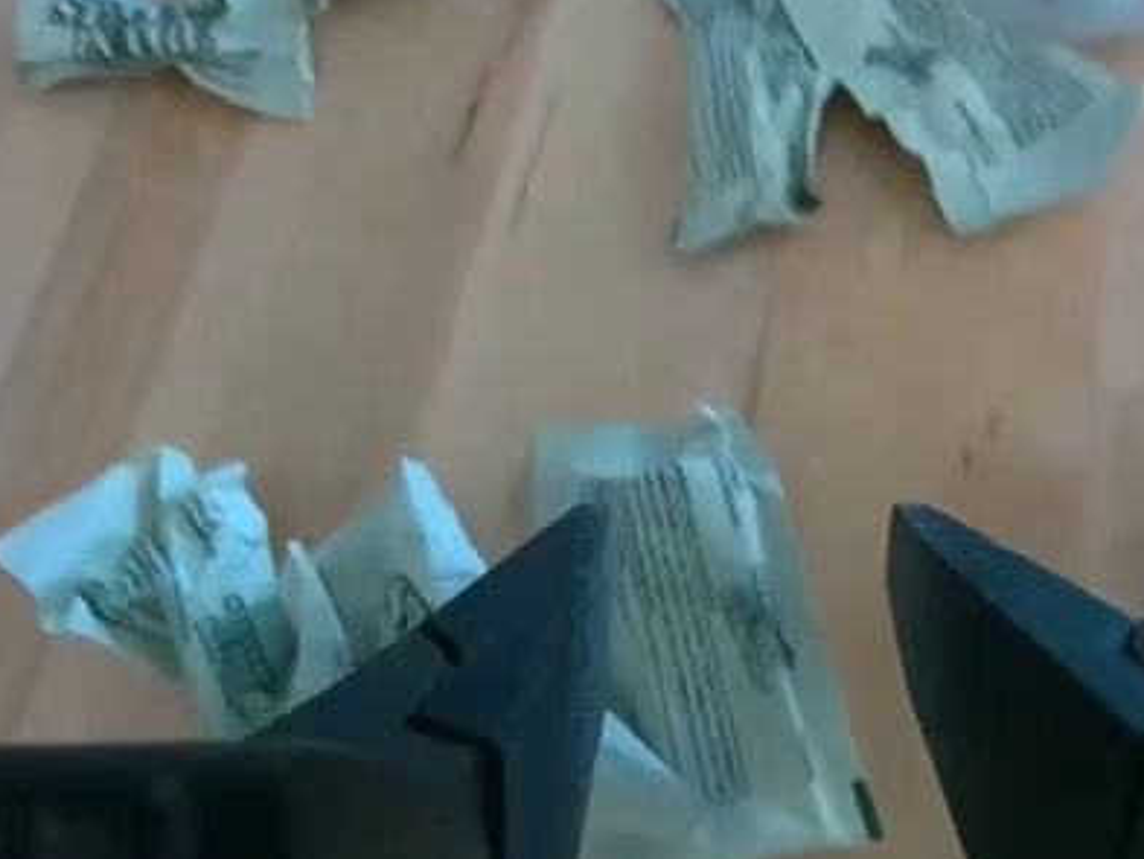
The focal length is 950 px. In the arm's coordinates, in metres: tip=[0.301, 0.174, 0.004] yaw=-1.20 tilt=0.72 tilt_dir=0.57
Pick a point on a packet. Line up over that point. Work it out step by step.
Packet: at (100, 30)
Spot straight below the gripper: (780, 573)
Gap right in the picture ≈ -0.107 m
Gap up in the picture ≈ 0.088 m
Picture right, in the arm's axes = (cos(yaw), sin(yaw)) = (cos(-1.20), sin(-1.20)) = (0.362, -0.932)
Picture up, in the arm's axes = (-sin(yaw), cos(yaw)) = (0.932, 0.362)
Move = gap right · picture right + gap up · picture up = -0.107 · (0.362, -0.932) + 0.088 · (0.932, 0.362) = (0.043, 0.132) m
Target = tip + move = (0.301, 0.174) + (0.043, 0.132) = (0.344, 0.306) m
Length of the move = √(0.043² + 0.132²) = 0.139 m
Lined up before moving (within 0.02 m)? 0.139 ≥ 0.02, so no
